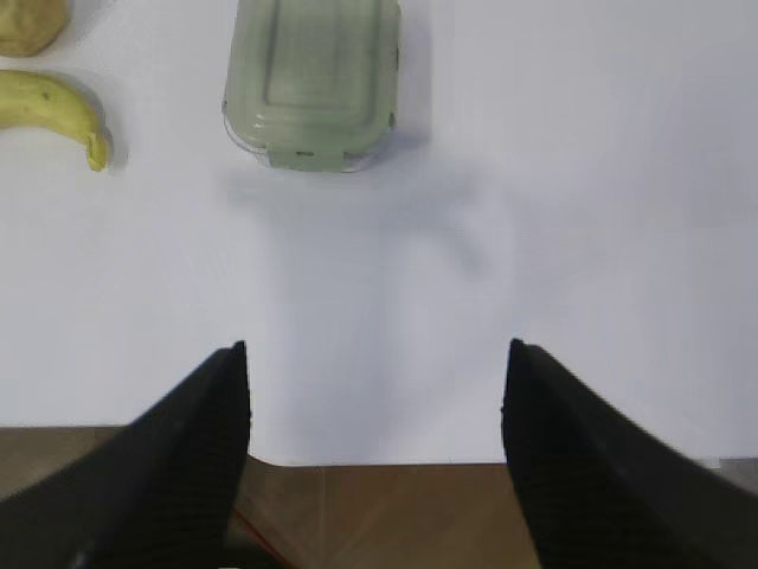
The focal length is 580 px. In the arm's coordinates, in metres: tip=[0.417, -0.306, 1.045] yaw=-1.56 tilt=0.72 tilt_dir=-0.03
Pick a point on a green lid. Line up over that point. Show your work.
Green lid: at (312, 85)
Spot straight below the gripper: (353, 417)
Error right in the picture ≈ -0.027 m
Error up in the picture ≈ 0.192 m
Picture right, in the arm's axes = (cos(yaw), sin(yaw)) = (cos(-1.56), sin(-1.56)) = (0.011, -1.000)
Picture up, in the arm's axes = (-sin(yaw), cos(yaw)) = (1.000, 0.011)
Move = error right * picture right + error up * picture up = -0.027 * (0.011, -1.000) + 0.192 * (1.000, 0.011) = (0.192, 0.029) m
Goal = tip + move = (0.417, -0.306) + (0.192, 0.029) = (0.609, -0.277) m
Length of the move = sqrt(0.192^2 + 0.029^2) = 0.194 m
Lined up to begin with (within 0.02 m)? 0.194 >= 0.02, so no
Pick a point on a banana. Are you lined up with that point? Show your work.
Banana: at (36, 100)
Spot straight below the gripper: (353, 417)
Error right in the picture ≈ -0.204 m
Error up in the picture ≈ 0.198 m
Picture right, in the arm's axes = (cos(yaw), sin(yaw)) = (cos(-1.56), sin(-1.56)) = (0.011, -1.000)
Picture up, in the arm's axes = (-sin(yaw), cos(yaw)) = (1.000, 0.011)
Move = error right * picture right + error up * picture up = -0.204 * (0.011, -1.000) + 0.198 * (1.000, 0.011) = (0.196, 0.206) m
Goal = tip + move = (0.417, -0.306) + (0.196, 0.206) = (0.613, -0.100) m
Length of the move = sqrt(0.196^2 + 0.206^2) = 0.284 m
Lined up (within 0.02 m)? 0.284 >= 0.02, so no
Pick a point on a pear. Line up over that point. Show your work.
Pear: at (32, 24)
Spot straight below the gripper: (353, 417)
Error right in the picture ≈ -0.218 m
Error up in the picture ≈ 0.259 m
Picture right, in the arm's axes = (cos(yaw), sin(yaw)) = (cos(-1.56), sin(-1.56)) = (0.011, -1.000)
Picture up, in the arm's axes = (-sin(yaw), cos(yaw)) = (1.000, 0.011)
Move = error right * picture right + error up * picture up = -0.218 * (0.011, -1.000) + 0.259 * (1.000, 0.011) = (0.257, 0.221) m
Goal = tip + move = (0.417, -0.306) + (0.257, 0.221) = (0.674, -0.085) m
Length of the move = sqrt(0.257^2 + 0.221^2) = 0.339 m
Lined up to begin with (within 0.02 m)? 0.339 >= 0.02, so no
